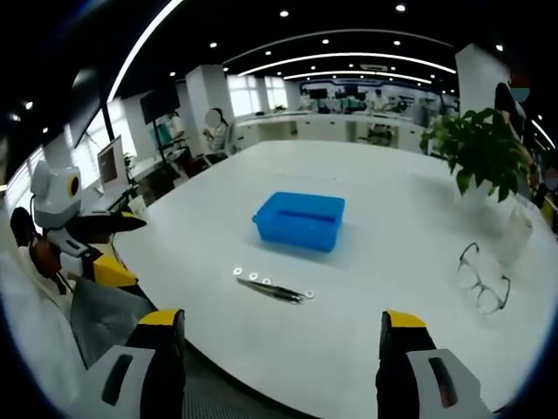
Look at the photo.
the blue container near <298, 219> range from camera - 41.5 centimeters
the tweezers near <275, 291> distance from the blue container near <298, 219> - 18.6 centimeters
the tweezers near <275, 291>-the point at <359, 189> closer to camera - the tweezers near <275, 291>
the point at <182, 194> depth (from camera) - 66.9 centimeters
depth excess of the point at <237, 127> over the point at <214, 118> - 131.5 centimeters
the point at <339, 146> depth - 89.6 centimeters
sensor-to-point at <347, 98> distance - 414.3 centimeters
the point at <229, 111> depth (from camera) - 378.9 centimeters
